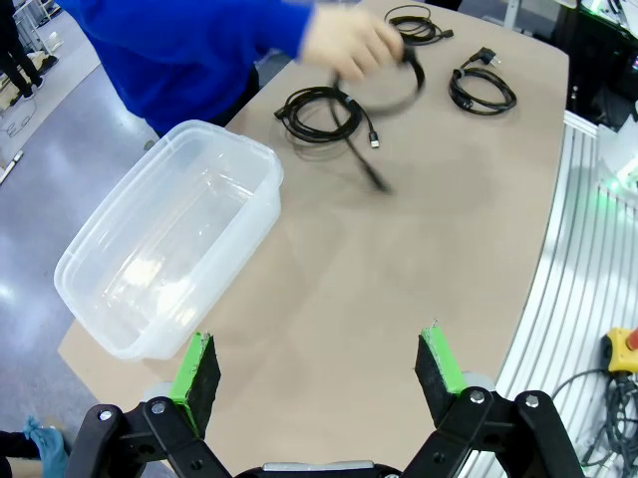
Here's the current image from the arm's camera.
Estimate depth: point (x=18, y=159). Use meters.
about 2.185 m
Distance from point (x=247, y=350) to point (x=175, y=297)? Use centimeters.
about 13.0 cm
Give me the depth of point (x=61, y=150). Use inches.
about 83.4 in
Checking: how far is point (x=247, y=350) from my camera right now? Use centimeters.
about 46.3 cm
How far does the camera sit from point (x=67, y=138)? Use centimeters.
about 217.3 cm
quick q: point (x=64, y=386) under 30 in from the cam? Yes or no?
no
